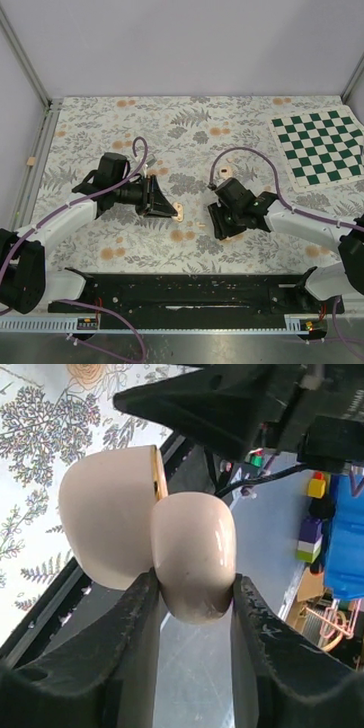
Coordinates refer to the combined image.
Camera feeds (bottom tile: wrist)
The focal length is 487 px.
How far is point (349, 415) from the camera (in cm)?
24.0
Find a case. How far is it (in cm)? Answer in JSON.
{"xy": [194, 542], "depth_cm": 11.8}
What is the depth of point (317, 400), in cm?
21.7
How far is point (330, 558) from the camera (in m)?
0.986
